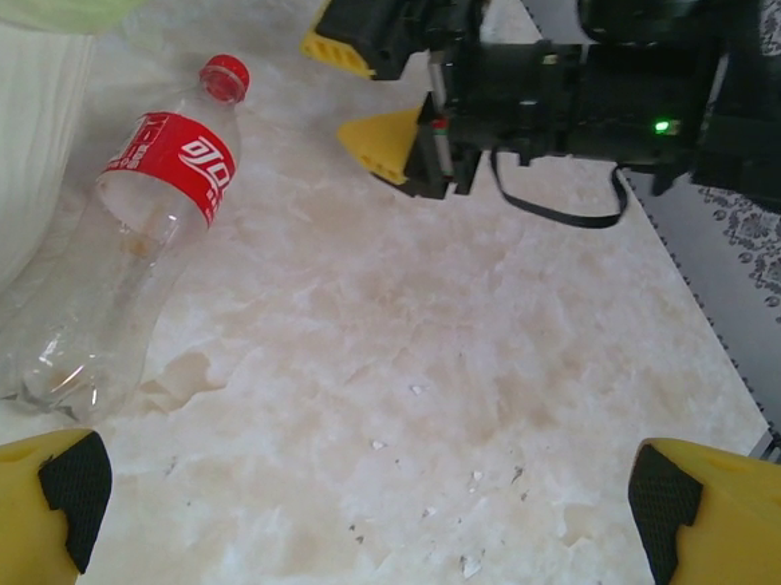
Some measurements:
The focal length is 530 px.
> Suppose the picture is rotated 180 degrees. Which side of the gripper would the bottle at <68, 356> then be on, right or left? Format: JSON
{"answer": "right"}
> When the cap at <227, 66> is pulled away from the bottle at <68, 356>, which side of the cap at <227, 66> goes last, right or left? Format: JSON
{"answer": "left"}
> Would you agree or disagree with calling it a mistake to say the cap at <227, 66> is left of the gripper from the camera's view? Format: JSON
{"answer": "disagree"}
